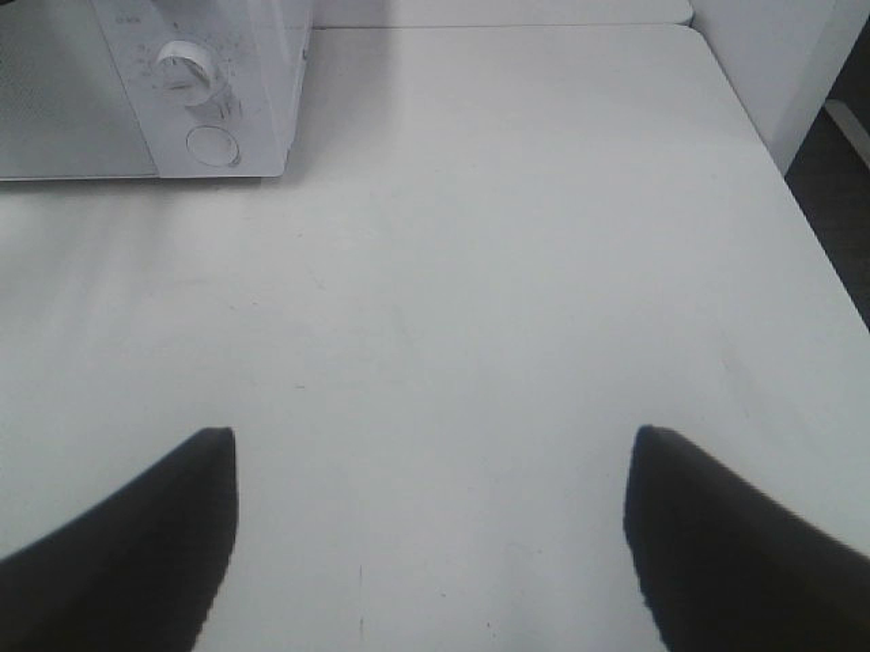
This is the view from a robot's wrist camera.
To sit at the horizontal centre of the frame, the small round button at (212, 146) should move right.
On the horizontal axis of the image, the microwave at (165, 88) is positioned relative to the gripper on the left.
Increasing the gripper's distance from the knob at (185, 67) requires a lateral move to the right.
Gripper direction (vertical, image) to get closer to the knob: up.
